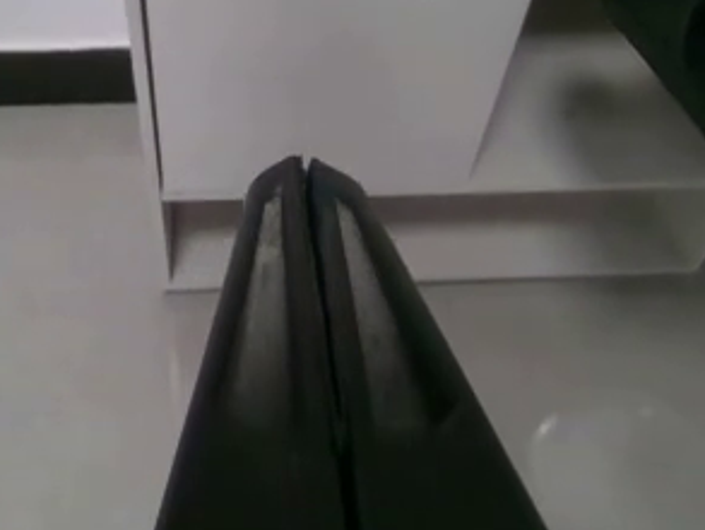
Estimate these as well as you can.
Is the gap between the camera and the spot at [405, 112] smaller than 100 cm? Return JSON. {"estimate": true}
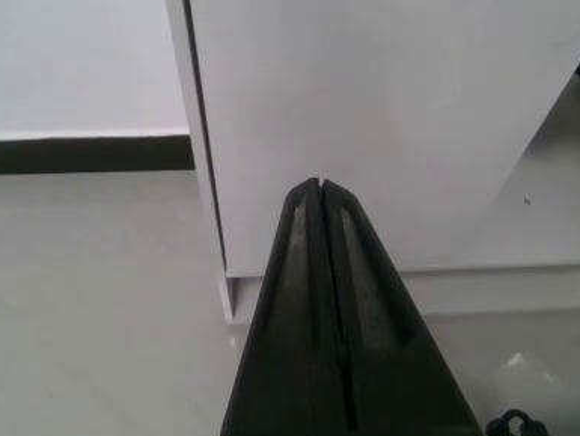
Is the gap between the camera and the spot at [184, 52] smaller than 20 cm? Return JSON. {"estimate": false}
